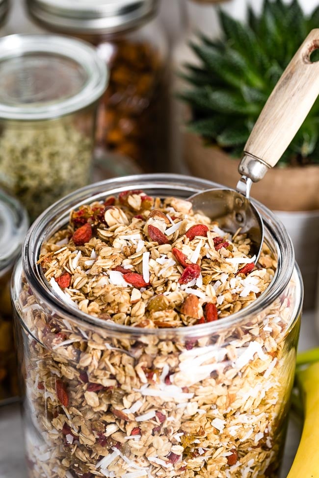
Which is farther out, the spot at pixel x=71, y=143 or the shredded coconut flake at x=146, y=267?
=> The spot at pixel x=71, y=143
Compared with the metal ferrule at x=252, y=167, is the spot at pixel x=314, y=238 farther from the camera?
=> Yes
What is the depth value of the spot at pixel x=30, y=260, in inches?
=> Approx. 14.9 inches
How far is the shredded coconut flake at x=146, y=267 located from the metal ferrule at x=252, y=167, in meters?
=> Approx. 0.066 meters
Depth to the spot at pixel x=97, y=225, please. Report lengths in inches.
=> Approx. 15.6 inches
